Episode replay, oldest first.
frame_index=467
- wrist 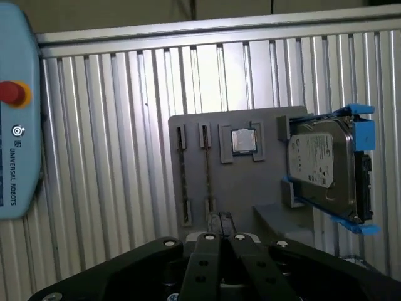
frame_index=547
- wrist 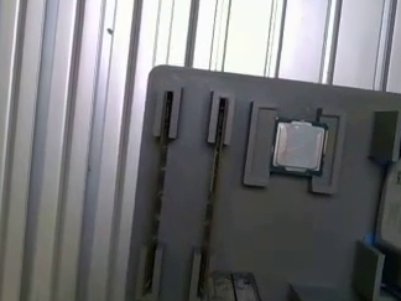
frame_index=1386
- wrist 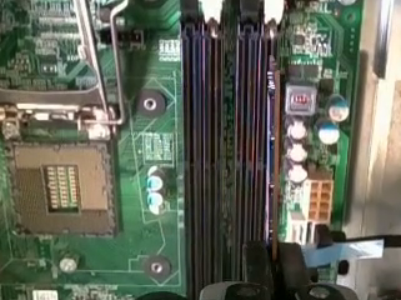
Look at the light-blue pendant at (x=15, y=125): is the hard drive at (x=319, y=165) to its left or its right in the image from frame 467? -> Right.
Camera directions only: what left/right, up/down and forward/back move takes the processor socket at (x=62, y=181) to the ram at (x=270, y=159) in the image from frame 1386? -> Right 8.4 cm; up 1.0 cm; back 1.3 cm.
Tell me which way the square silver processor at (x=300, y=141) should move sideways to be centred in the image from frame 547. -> Left.
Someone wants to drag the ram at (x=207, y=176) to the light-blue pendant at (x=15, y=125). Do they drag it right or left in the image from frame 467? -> Left.
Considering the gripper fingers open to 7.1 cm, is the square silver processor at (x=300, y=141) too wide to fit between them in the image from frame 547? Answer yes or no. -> No.
